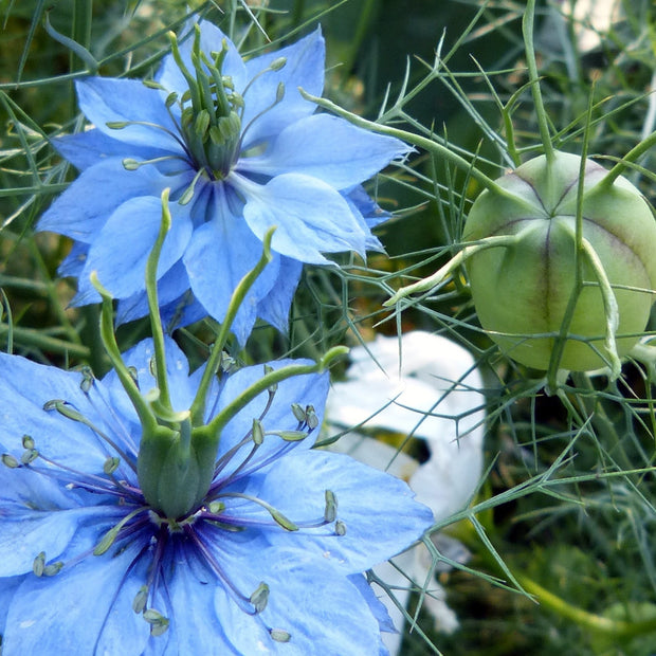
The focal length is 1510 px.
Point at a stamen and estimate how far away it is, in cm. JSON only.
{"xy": [89, 424], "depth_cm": 15.6}
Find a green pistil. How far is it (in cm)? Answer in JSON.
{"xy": [210, 110], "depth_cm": 17.4}
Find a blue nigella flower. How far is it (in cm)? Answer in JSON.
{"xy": [216, 181], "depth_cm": 18.1}
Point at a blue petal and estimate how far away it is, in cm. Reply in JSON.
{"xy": [357, 500], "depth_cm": 15.8}
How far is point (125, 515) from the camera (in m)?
0.157
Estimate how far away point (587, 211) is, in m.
0.157
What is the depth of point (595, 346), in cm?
16.2
